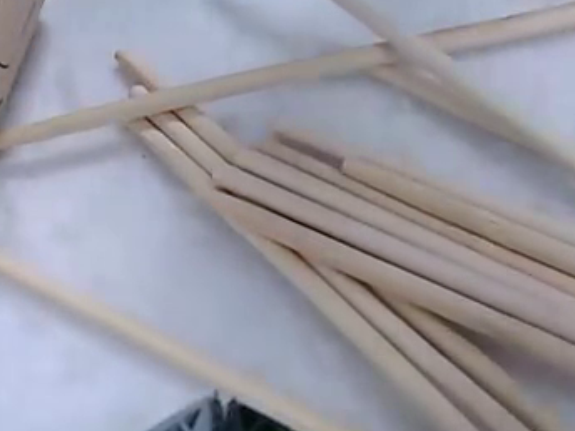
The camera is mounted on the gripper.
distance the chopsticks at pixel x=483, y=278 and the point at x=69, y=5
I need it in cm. 15.0 cm
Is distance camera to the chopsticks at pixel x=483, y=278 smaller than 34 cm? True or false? True
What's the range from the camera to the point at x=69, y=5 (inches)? 9.2 in
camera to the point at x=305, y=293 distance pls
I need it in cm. 17.1 cm
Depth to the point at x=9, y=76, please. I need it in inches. 7.4 in
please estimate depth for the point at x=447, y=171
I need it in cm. 18.2 cm
